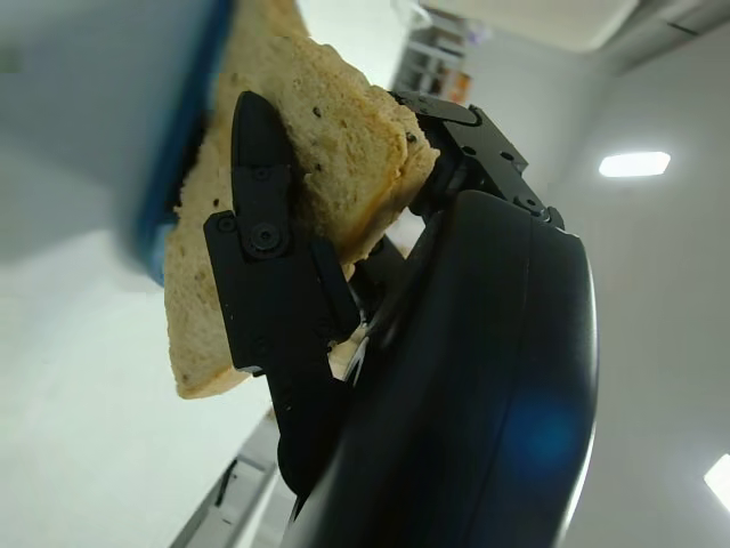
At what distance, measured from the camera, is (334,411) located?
0.067 meters
